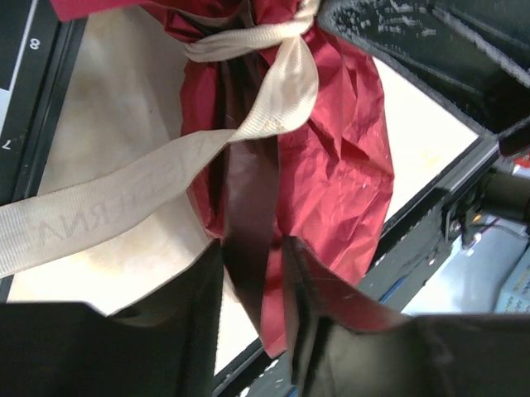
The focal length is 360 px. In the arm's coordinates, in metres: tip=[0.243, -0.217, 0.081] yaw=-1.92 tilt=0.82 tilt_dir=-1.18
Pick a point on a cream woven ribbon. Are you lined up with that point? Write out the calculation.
Cream woven ribbon: at (40, 229)
Going straight down, the gripper lands at: (179, 199)
Offset right in the image ~ -0.070 m
Offset up in the image ~ 0.009 m (measured parallel to the ground, though from here the point appears below the landing spot)
Image right, in the arm's axes = (cos(yaw), sin(yaw)) = (cos(-1.92), sin(-1.92)) = (-0.342, -0.940)
Image up, in the arm's axes = (-sin(yaw), cos(yaw)) = (0.940, -0.342)
Move = offset right * image right + offset up * image up = -0.070 * (-0.342, -0.940) + 0.009 * (0.940, -0.342) = (0.032, 0.063) m
Goal = tip + move = (0.243, -0.217) + (0.032, 0.063) = (0.275, -0.154) m
Distance to move = sqrt(0.032**2 + 0.063**2) = 0.071 m
Lined up (within 0.02 m)? 0.071 >= 0.02, so no
